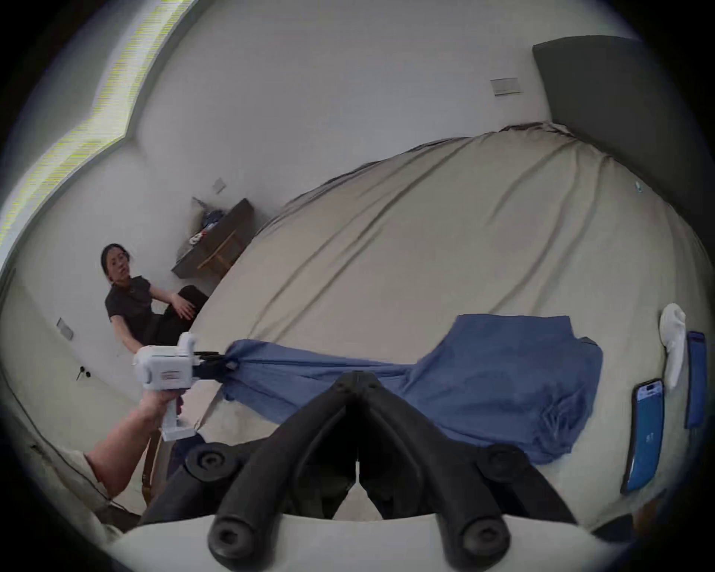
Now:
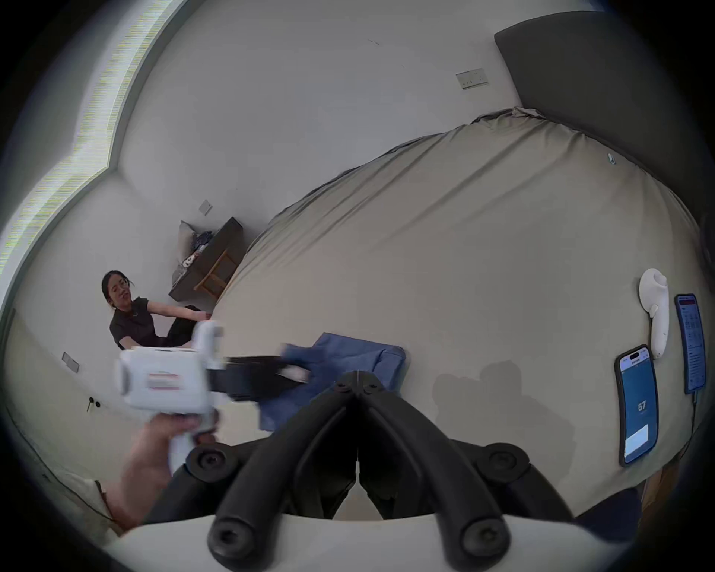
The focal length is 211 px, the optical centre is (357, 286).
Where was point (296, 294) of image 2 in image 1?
[305, 285]
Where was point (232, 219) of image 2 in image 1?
[245, 200]
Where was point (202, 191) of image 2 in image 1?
[217, 169]
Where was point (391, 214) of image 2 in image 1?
[415, 213]
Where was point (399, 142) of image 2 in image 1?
[424, 142]
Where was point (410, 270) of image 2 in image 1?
[433, 273]
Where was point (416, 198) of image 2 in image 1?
[442, 200]
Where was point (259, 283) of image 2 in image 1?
[265, 269]
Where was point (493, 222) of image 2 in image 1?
[522, 234]
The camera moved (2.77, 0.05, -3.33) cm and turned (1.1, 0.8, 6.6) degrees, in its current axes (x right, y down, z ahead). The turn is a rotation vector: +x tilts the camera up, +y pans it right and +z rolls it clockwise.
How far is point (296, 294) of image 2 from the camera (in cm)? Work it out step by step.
Same point in image 1: (305, 285)
Lens distortion: small
With the camera's turn undone = (305, 285) rotated by (-1.1, -0.8, -6.6) degrees = (302, 295)
Parallax in x = 302 − 296 = 6 px, too small to triangulate
Depth ≈ 59.4 cm
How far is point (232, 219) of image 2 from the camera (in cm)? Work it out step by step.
Same point in image 1: (245, 200)
Lens distortion: too large to triangulate
Depth ≈ 159.5 cm
